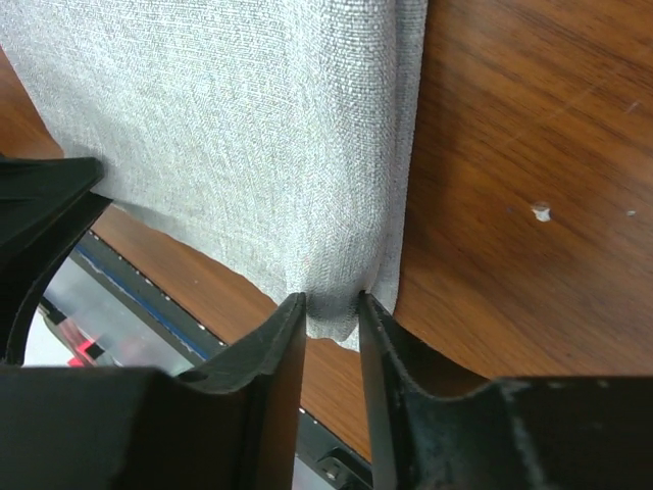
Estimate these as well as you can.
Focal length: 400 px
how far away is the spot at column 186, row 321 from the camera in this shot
approx. 37 centimeters
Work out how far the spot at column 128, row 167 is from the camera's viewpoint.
approx. 23 centimeters
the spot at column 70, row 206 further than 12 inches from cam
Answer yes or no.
no
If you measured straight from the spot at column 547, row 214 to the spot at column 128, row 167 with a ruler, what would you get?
approx. 22 centimeters
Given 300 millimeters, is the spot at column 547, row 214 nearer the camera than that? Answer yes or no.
yes
